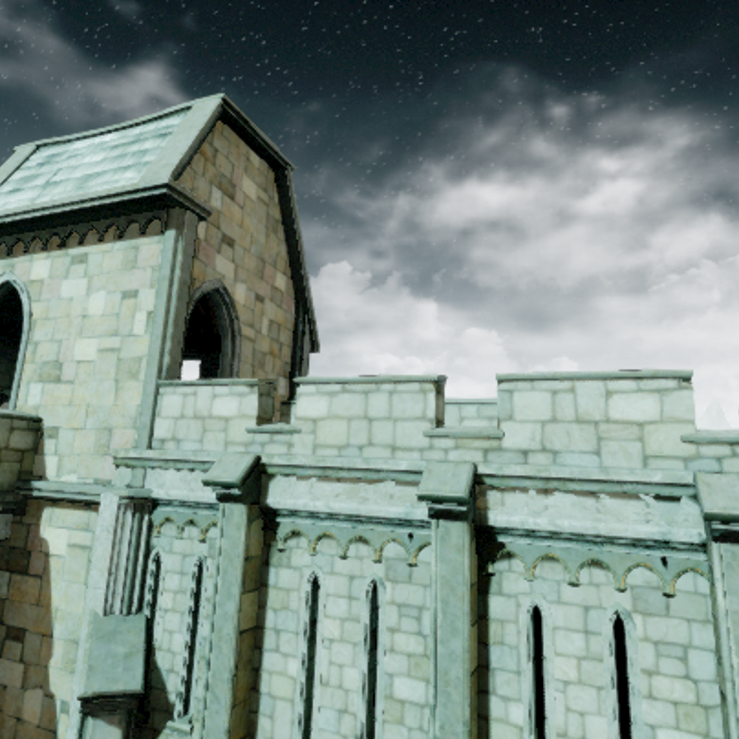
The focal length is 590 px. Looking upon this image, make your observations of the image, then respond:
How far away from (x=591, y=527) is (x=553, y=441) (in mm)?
1132

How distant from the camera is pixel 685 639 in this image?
735cm

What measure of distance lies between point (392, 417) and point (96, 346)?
6.40 metres

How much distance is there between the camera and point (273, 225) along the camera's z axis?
15.1 meters

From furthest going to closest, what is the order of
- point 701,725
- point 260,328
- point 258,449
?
point 260,328 → point 258,449 → point 701,725

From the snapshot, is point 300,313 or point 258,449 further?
point 300,313

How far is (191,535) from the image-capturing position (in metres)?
10.0

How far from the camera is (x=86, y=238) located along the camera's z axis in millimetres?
12059

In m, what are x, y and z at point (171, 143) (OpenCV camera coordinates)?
(-4.15, -4.72, 11.63)

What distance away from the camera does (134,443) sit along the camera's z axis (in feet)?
34.7

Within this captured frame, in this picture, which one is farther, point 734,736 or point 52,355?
point 52,355

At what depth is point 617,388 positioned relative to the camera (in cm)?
786

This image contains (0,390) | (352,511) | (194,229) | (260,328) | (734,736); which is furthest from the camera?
(0,390)

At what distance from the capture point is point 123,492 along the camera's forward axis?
10.0 metres

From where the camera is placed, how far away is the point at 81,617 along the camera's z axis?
33.8ft

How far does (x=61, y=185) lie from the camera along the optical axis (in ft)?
40.2

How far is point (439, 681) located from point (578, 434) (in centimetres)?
359

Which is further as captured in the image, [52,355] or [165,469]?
[52,355]

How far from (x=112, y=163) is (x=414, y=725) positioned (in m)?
11.8

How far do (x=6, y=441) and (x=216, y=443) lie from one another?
14.3 feet

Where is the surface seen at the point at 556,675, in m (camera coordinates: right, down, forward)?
(2.30, 3.78, 7.76)

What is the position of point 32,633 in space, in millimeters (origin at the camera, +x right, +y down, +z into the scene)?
(-6127, 4728, 10621)

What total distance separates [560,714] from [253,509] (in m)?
4.91
